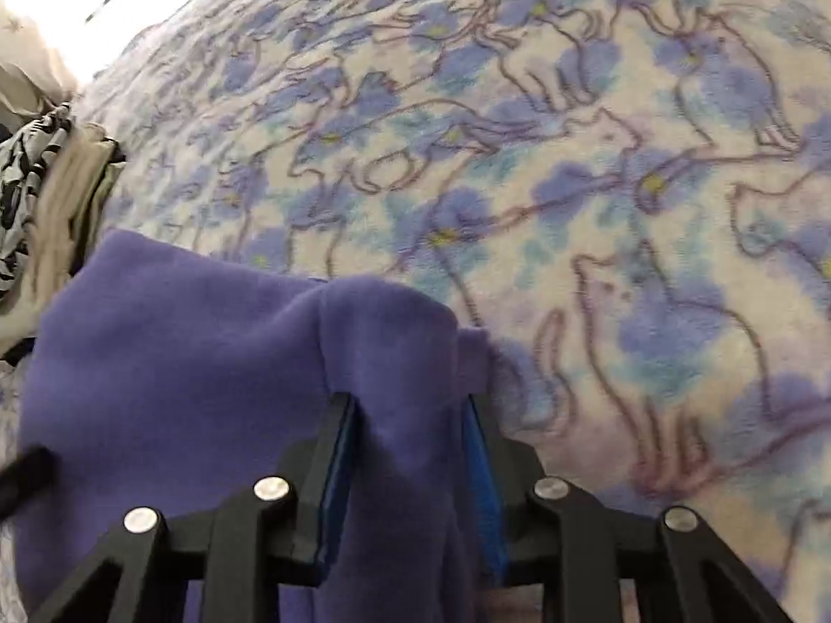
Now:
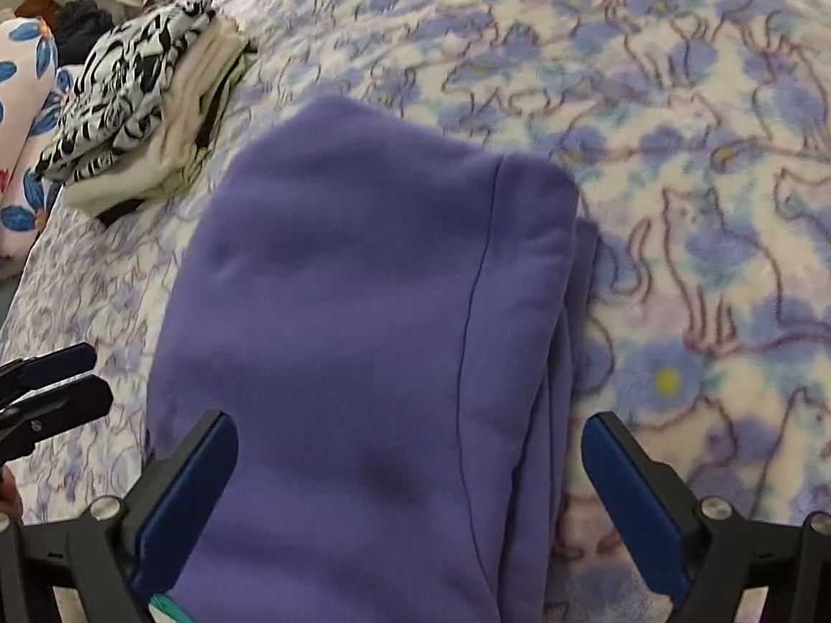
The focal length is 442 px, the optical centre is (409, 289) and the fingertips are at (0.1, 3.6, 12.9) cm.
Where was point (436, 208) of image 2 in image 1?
[246, 388]
